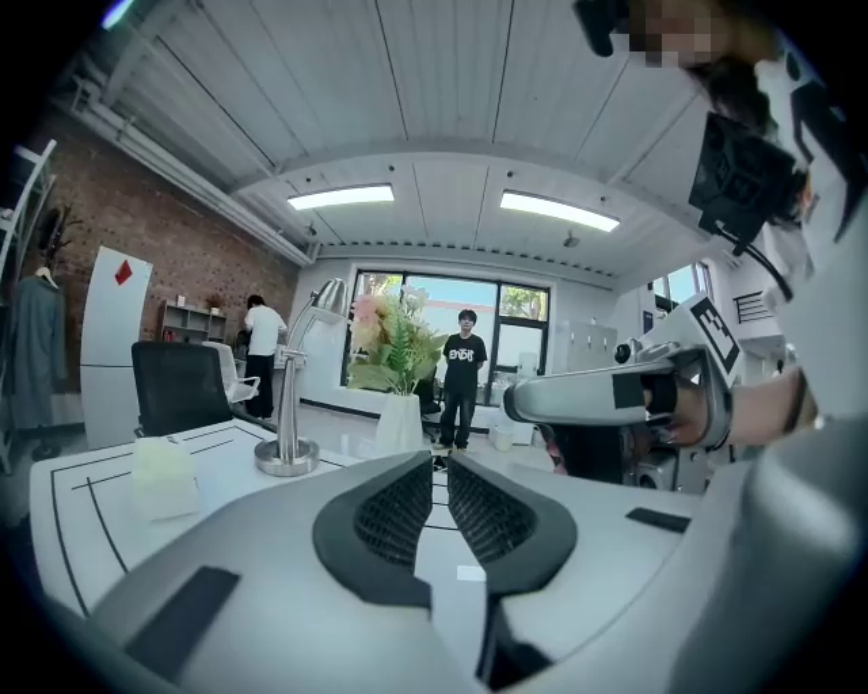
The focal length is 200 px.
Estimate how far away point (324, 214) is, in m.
2.354
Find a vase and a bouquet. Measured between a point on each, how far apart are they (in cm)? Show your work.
Vase: pixel (399, 430), depth ≈ 25.6 cm
Bouquet: pixel (396, 350), depth ≈ 25.4 cm
Difference in the image plane ≈ 10.5 cm
Depth difference = 25.6 - 25.4 = 0.2 cm
Total distance = sqrt(difference in the image plane^2 + depth difference^2) = sqrt(10.5^2 + 0.2^2) = 10.5 cm
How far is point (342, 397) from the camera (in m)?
3.195
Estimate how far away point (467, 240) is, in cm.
282.6
